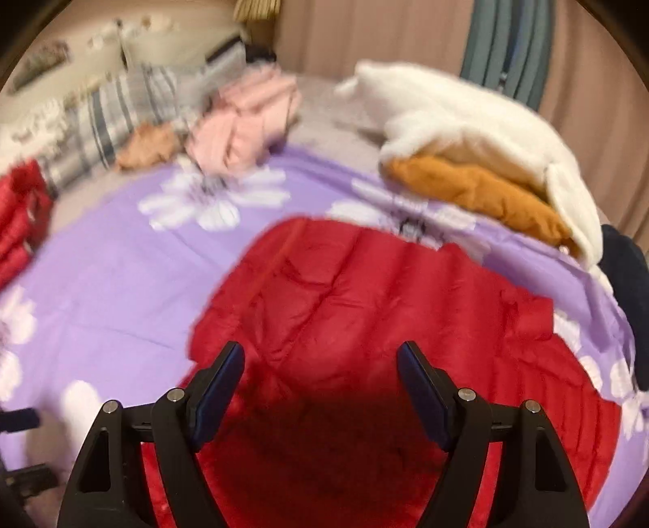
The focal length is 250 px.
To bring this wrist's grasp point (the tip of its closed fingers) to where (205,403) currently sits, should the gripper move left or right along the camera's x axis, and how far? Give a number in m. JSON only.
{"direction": "left", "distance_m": 0.041}

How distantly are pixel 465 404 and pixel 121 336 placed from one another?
0.270 m

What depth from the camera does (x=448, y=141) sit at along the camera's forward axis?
27.1cm

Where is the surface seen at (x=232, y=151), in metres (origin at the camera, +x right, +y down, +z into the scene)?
(-0.161, -0.221, 0.379)

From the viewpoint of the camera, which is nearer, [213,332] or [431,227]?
[213,332]

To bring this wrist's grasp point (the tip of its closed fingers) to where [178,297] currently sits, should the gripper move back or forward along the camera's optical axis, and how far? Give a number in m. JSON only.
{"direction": "forward", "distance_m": 0.095}

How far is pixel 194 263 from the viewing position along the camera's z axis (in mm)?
258

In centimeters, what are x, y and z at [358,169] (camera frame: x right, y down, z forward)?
(5.7, -17.8, 38.5)

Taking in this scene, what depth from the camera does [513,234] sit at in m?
0.280

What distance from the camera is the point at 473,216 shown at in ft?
0.996

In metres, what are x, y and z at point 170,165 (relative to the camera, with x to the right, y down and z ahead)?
(-0.344, -0.251, 0.446)

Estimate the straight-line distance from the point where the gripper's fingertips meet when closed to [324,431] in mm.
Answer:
62

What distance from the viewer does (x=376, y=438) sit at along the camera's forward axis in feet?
0.441

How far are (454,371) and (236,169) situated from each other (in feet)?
1.396

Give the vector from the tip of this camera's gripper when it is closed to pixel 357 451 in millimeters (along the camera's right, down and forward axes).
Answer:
(20, 73, 0)

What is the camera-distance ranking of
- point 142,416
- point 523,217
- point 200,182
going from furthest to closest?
point 200,182
point 523,217
point 142,416

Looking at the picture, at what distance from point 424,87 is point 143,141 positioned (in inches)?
25.81

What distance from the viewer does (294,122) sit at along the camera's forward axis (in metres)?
0.416

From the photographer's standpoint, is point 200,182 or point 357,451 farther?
point 200,182

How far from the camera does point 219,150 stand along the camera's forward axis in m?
0.371

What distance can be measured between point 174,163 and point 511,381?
0.693 m

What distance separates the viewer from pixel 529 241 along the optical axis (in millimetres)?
269

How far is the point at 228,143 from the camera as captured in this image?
1.225ft

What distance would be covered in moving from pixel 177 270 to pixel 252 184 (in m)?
0.218

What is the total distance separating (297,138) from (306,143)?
0.023 m

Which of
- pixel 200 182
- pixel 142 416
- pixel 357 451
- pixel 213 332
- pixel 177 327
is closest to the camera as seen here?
pixel 142 416
